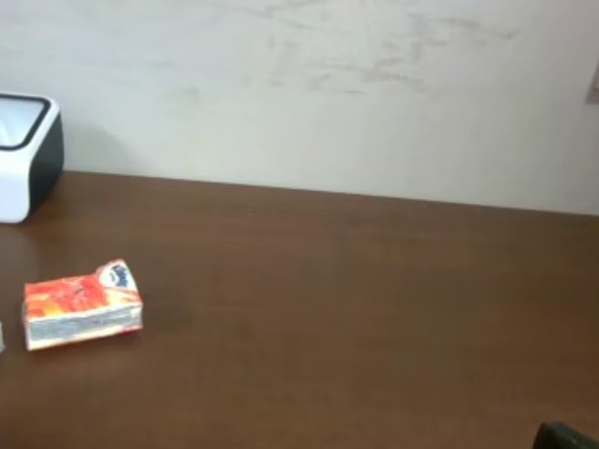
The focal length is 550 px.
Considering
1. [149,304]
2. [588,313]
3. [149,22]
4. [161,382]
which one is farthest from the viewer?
[149,22]

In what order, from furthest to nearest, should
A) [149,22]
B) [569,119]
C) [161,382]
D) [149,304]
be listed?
[569,119], [149,22], [149,304], [161,382]

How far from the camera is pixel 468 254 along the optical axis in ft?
1.77

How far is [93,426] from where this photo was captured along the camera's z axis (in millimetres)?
297

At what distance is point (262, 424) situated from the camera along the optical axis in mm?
315

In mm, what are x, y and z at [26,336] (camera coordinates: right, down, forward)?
(-174, 71, 333)

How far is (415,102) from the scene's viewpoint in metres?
0.60

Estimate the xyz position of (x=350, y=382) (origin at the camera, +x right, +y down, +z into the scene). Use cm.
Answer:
(3.3, 10.3, 35.7)

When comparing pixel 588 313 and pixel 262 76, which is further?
pixel 262 76

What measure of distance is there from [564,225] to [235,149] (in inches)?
14.77

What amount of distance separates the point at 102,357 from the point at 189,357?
5.8cm

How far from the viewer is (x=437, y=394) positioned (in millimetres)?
358

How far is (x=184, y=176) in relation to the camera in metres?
0.63

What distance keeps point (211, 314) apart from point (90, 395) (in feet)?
0.36

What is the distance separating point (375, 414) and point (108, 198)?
1.199 feet

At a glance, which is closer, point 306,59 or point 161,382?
point 161,382

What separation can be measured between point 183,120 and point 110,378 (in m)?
0.34

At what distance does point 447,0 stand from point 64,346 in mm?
472

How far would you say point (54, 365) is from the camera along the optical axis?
0.34 meters

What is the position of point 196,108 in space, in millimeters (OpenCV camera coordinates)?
(-113, -126, 596)

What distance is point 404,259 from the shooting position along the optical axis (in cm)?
51.7

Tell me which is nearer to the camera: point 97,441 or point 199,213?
point 97,441

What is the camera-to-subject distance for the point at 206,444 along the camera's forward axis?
29.7cm
